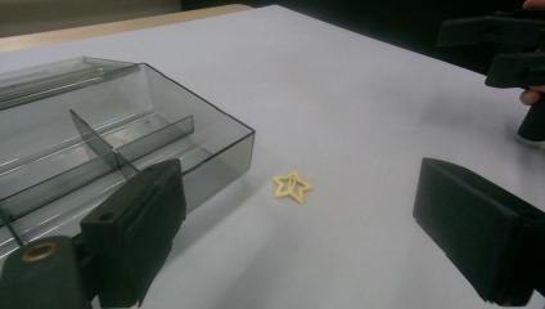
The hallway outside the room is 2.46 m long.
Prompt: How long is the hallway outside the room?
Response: 2.46 m

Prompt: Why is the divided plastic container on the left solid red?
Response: It isn't red; it's transparent.

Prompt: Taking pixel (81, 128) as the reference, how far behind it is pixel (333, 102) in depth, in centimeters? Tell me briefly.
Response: With pixel (81, 128) set to zero depth, pixel (333, 102) sits at 11.1 cm.

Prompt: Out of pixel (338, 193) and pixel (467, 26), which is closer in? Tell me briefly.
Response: Measured from the camera, the closer of pixel (338, 193) and pixel (467, 26) is pixel (338, 193).

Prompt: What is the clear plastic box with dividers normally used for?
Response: Sorting and storing small items

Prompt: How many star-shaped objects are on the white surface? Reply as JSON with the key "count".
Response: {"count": 1}

